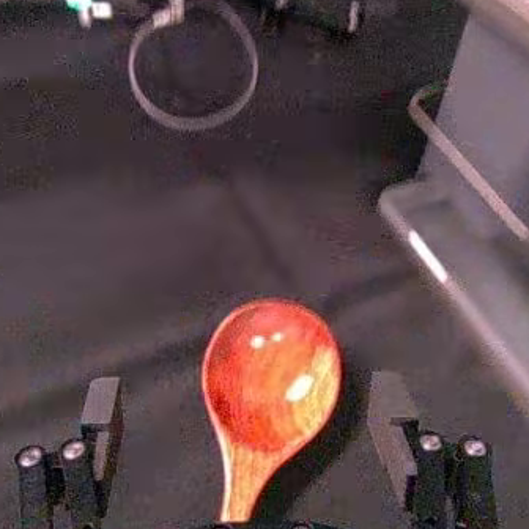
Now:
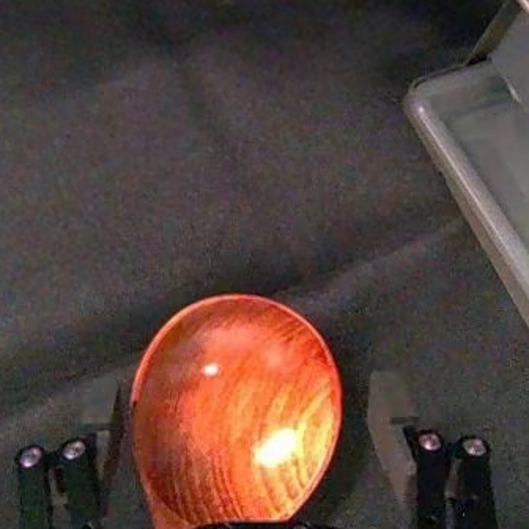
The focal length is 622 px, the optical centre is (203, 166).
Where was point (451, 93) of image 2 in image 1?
[405, 196]
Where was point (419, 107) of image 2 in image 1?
[385, 205]
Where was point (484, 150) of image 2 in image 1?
[432, 231]
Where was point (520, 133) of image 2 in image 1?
[457, 221]
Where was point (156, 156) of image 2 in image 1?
[213, 238]
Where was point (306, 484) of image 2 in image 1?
[318, 415]
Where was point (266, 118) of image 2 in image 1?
[286, 217]
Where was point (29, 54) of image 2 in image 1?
[128, 179]
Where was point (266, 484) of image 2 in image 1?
[293, 420]
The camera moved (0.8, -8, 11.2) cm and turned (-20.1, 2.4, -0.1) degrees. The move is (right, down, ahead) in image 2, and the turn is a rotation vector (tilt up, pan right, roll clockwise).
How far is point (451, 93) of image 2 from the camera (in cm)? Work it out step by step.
Same point in image 1: (405, 196)
Lens distortion: small
Corrected for the turn = (405, 196) rotated by (20.1, -2.4, 0.1) degrees = (385, -27)
Parallax in y = -27 − 93 = -120 px
Pixels from centre = -27 − 166 = -193 px
Depth = (focal length × move down − pixels from centre × move ahead) / parallax = (622 × (-8) − (-193) × 11.2) / (-120) = (-4976 − (-2161.6)) / (-120) = -2814.4 / (-120) = 23.5 cm
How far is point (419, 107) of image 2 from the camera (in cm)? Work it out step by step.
Same point in image 1: (385, 205)
Lens distortion: small
Corrected for the turn = (385, 205) rotated by (20.1, -2.4, 0.1) degrees = (364, -17)
Parallax in y = -17 − 107 = -124 px
Pixels from centre = -17 − 166 = -183 px
Depth = (focal length × move down − pixels from centre × move ahead) / parallax = (622 × (-8) − (-183) × 11.2) / (-124) = (-4976 − (-2049.6)) / (-124) = -2926.4 / (-124) = 23.6 cm
